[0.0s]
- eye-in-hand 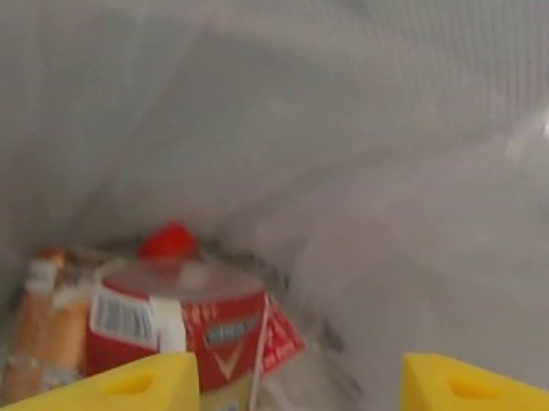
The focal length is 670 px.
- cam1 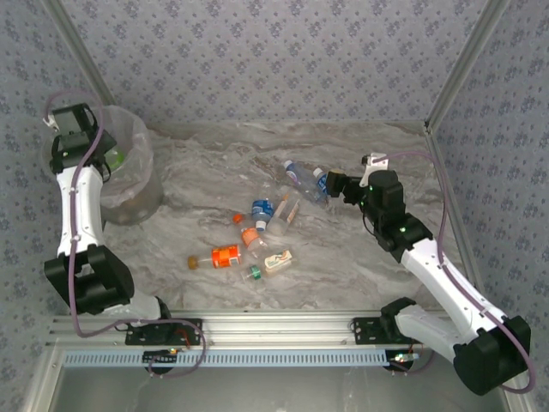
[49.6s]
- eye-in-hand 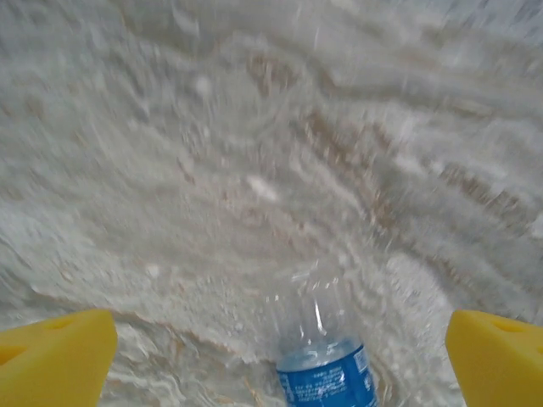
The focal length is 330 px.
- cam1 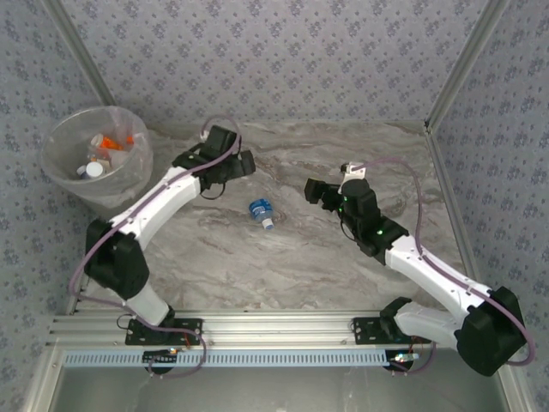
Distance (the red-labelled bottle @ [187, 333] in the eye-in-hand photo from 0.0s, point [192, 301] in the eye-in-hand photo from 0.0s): 13 mm
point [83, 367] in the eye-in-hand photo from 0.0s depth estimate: 309 mm
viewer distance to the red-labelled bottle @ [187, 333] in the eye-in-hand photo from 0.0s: 261 mm
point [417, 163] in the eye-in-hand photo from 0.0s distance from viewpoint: 224 mm
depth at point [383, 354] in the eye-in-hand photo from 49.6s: 291 mm
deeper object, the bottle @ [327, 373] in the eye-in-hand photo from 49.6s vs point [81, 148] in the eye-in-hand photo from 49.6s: point [81, 148] in the eye-in-hand photo from 49.6s
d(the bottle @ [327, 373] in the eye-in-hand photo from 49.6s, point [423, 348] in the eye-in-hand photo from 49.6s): 128 mm
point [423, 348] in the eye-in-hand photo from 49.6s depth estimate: 300 mm
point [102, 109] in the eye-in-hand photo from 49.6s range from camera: 285 mm
